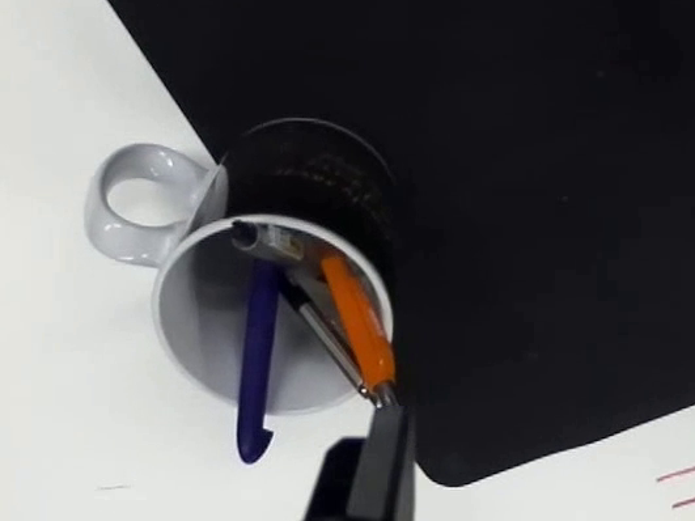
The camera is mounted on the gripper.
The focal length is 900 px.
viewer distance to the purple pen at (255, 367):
0.352 m
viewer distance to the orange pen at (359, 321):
0.336 m
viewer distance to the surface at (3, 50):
0.407 m
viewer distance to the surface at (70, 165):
0.430 m
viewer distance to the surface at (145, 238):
0.347 m
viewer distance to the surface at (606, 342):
0.447 m
